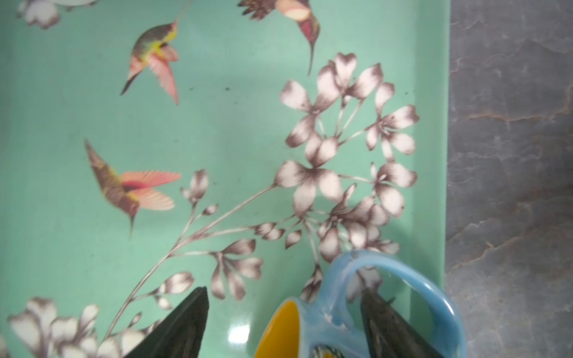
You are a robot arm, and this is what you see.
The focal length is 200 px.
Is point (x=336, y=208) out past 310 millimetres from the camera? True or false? false
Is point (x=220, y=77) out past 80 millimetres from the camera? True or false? true
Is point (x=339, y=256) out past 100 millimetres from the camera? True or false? true
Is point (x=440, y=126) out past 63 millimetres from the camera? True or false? true
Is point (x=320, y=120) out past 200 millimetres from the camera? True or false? false
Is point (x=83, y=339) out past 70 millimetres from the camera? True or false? true
